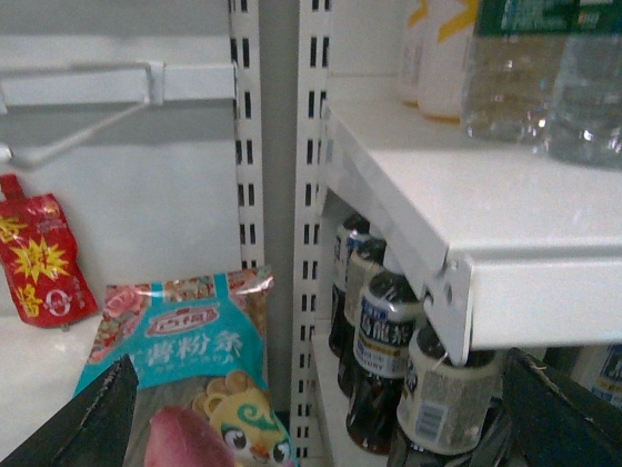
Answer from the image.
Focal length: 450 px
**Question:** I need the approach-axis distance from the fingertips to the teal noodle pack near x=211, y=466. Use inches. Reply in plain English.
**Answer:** The approach depth from the fingertips to the teal noodle pack near x=211, y=466 is about 5 inches.

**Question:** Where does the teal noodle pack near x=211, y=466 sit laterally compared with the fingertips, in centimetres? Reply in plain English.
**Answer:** Relative to the jaws, the side-to-side position of the teal noodle pack near x=211, y=466 is 5 centimetres to the left.

